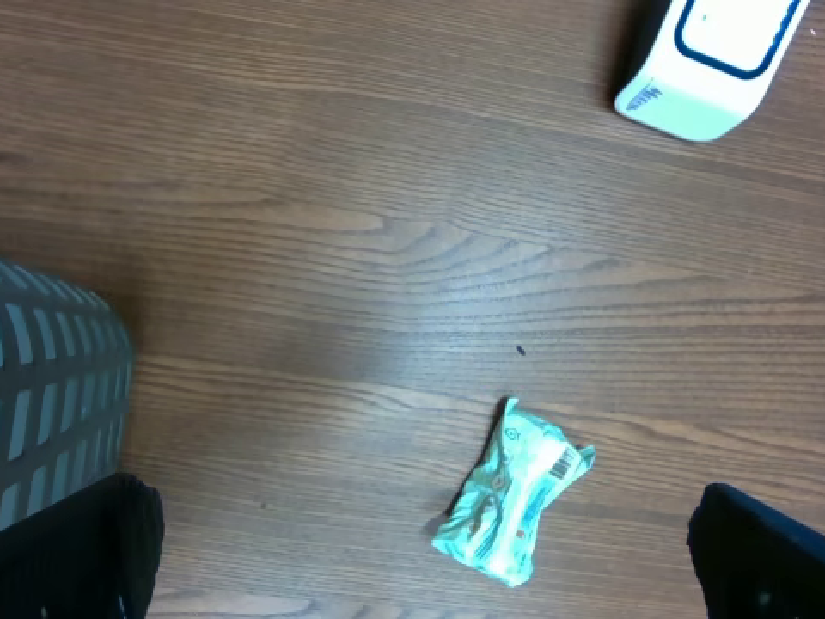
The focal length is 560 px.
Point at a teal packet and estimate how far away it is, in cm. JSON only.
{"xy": [533, 463], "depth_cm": 39.6}
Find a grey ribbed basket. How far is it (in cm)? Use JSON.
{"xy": [23, 439], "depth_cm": 21.4}
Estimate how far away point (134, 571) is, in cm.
9.4
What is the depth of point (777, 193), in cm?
45.5
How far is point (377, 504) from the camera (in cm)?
40.9
